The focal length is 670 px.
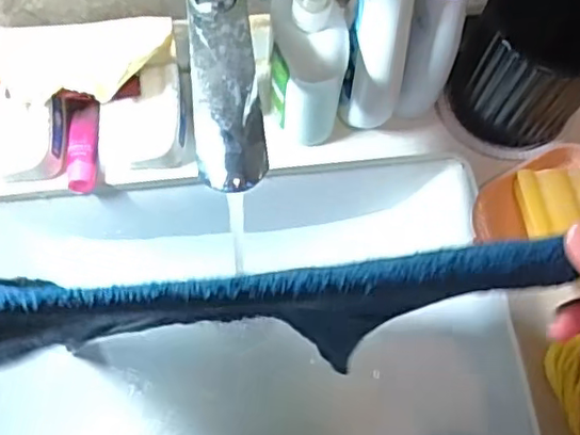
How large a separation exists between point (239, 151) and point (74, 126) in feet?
0.774

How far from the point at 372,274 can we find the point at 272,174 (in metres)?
0.287

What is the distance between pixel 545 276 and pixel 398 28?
9.49 inches

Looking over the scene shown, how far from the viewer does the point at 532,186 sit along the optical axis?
1.954 ft

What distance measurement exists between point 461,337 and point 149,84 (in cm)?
36.1

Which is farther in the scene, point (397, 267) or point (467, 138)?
point (467, 138)

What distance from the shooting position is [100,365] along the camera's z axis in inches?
25.25

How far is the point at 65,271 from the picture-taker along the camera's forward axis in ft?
2.128

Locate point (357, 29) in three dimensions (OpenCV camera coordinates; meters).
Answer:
(0.053, -0.148, 0.523)

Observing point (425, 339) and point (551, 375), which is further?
point (425, 339)

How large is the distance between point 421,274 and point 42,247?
0.422 meters

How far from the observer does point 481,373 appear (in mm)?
594

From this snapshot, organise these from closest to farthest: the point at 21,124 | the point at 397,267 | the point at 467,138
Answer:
the point at 397,267 → the point at 21,124 → the point at 467,138

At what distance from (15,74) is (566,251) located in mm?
468

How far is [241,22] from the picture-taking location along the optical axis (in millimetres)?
479

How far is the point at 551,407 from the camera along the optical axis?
21.27 inches

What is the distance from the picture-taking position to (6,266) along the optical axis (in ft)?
2.023

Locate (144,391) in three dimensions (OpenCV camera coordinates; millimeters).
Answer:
(-142, 170, 653)

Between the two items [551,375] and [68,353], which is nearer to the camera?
[551,375]

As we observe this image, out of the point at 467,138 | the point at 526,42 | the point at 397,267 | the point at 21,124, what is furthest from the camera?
the point at 467,138

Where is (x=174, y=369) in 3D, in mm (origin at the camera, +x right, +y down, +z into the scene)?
(-115, 151, 665)

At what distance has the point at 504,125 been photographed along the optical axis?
1.916 ft

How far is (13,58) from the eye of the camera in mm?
580
